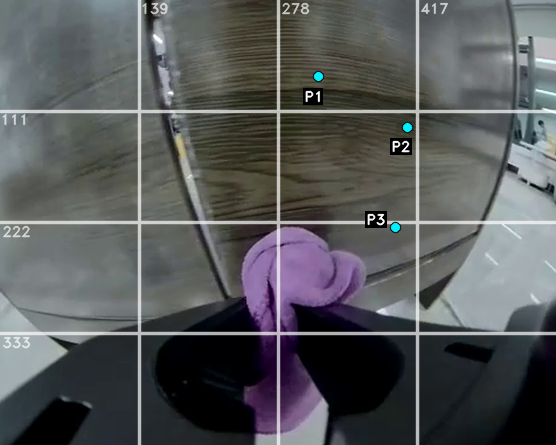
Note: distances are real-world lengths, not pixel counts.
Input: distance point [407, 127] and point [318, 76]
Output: about 7.6 cm
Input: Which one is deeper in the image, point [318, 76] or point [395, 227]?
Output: point [395, 227]
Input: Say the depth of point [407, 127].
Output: about 10.4 cm
